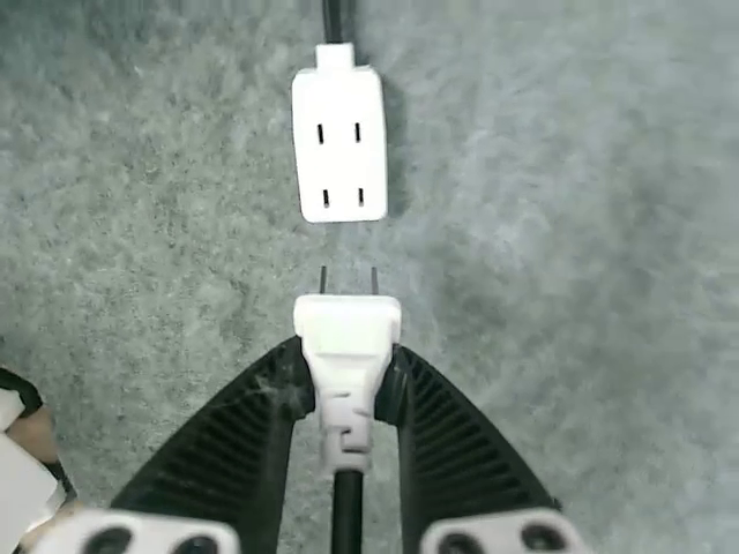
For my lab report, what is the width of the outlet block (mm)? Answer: 30 millimetres.
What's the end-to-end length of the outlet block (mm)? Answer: 57 millimetres.
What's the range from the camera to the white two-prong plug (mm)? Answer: 115 millimetres.
